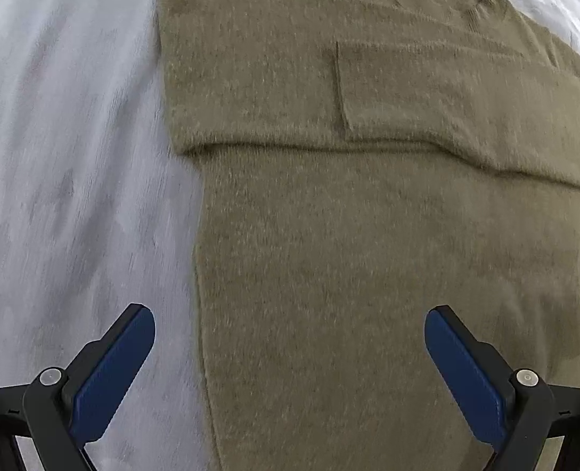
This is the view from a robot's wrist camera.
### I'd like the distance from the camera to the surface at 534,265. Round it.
0.22 metres

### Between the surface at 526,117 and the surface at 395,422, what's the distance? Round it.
0.28 metres

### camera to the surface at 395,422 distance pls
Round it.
0.18 metres

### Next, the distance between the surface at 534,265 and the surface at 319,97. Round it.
0.22 metres

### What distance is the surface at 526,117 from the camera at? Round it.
0.23 metres

